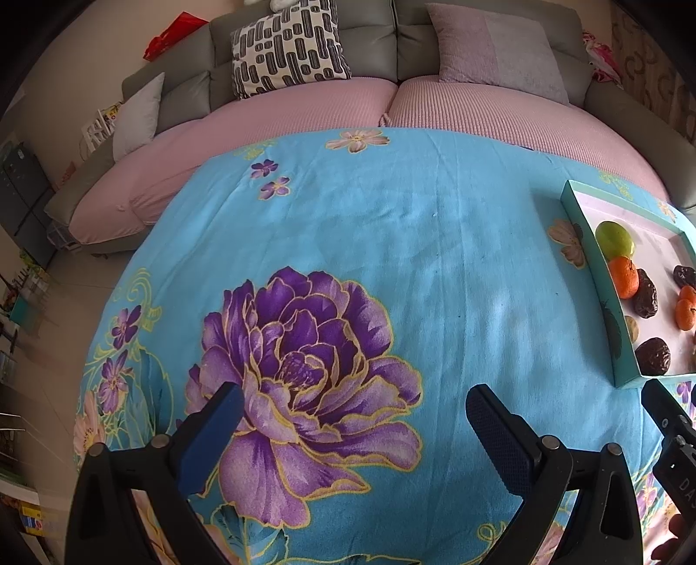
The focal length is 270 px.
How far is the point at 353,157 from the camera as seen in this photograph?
30.0 centimetres

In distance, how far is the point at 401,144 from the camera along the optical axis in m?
0.305

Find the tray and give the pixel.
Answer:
[583,244]

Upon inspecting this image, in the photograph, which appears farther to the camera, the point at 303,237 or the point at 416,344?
the point at 303,237

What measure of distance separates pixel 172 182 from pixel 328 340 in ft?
2.129

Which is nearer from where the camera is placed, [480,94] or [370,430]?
[370,430]

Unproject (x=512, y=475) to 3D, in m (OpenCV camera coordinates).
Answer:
(0.053, 0.056, 0.063)

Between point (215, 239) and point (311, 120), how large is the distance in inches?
13.74

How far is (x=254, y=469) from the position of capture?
0.460 ft

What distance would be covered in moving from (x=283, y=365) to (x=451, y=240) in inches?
6.69

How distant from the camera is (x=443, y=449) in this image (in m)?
0.137

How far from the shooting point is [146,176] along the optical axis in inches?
21.45

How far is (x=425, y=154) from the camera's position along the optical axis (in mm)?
288

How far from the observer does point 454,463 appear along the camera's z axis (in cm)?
13.1

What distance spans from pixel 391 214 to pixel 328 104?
43.4 cm

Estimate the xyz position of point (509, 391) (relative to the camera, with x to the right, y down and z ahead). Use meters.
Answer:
(0.102, 0.055, 0.146)

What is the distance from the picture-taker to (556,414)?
130 millimetres

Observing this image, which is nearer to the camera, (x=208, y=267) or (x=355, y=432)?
(x=355, y=432)
